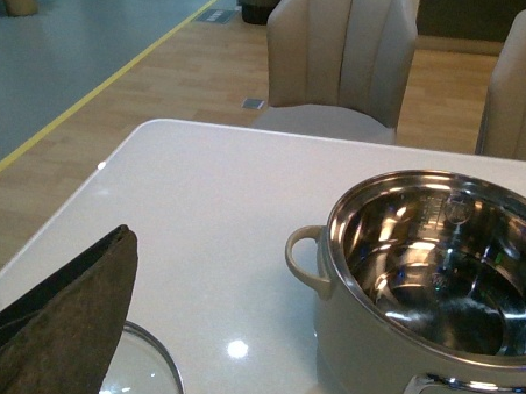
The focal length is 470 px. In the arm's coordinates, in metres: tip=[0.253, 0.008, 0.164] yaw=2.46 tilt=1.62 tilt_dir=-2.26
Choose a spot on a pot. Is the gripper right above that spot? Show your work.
Pot: at (379, 363)
Going straight down, the gripper lands: below the image
Gap right in the image ~ 0.070 m
Gap up in the image ~ 0.156 m
Image right, in the arm's axes = (cos(yaw), sin(yaw)) = (cos(2.46), sin(2.46)) = (-0.777, 0.630)
Image up, in the arm's axes = (-sin(yaw), cos(yaw)) = (-0.630, -0.777)
Move = gap right * image right + gap up * image up = 0.070 * (-0.777, 0.630) + 0.156 * (-0.630, -0.777) = (-0.153, -0.077) m
Target = tip + move = (0.253, 0.008) + (-0.153, -0.077) = (0.100, -0.069) m
Length of the move = sqrt((-0.153)**2 + (-0.077)**2) = 0.171 m
Lined up (within 0.02 m)? 0.171 >= 0.02, so no
